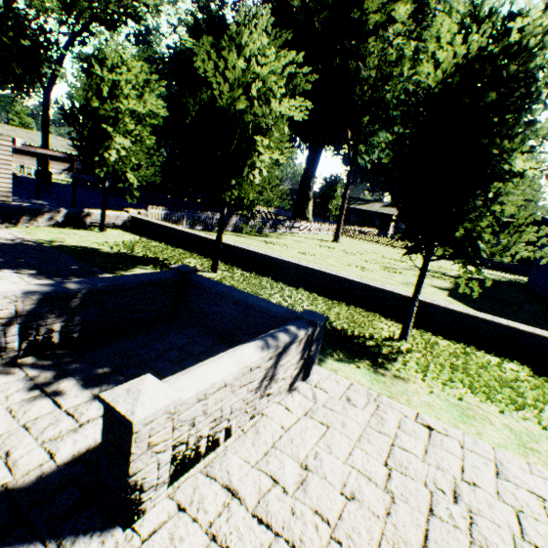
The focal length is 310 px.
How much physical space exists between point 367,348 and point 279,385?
121 inches

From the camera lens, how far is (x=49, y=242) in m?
11.1

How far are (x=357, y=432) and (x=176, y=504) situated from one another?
2.39m

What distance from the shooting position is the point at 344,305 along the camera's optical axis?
31.5ft

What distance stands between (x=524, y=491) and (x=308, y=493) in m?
2.69

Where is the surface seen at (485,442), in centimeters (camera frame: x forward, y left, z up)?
(437, -305, -243)

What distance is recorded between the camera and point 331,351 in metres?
6.48

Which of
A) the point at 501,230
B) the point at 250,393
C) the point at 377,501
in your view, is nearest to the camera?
the point at 377,501

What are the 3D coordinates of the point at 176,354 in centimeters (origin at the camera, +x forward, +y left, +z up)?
(537, 164, -135)

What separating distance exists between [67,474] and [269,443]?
6.57 feet

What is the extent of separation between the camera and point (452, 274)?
22.7 meters

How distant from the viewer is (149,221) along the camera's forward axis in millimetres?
15575

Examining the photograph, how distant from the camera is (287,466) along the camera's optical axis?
3.46m

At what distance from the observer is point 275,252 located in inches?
701

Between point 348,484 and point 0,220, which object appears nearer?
point 348,484

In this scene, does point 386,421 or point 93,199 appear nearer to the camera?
point 386,421

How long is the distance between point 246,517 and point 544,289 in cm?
2362

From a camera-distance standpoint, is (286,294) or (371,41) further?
(371,41)

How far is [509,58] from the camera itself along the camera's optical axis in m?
5.30

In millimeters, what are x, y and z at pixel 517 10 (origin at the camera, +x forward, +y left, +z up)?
(6158, -4987, 5398)

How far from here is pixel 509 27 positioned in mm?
5952

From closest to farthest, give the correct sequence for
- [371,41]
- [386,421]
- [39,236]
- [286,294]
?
[386,421] < [286,294] < [39,236] < [371,41]

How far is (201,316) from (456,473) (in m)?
4.84
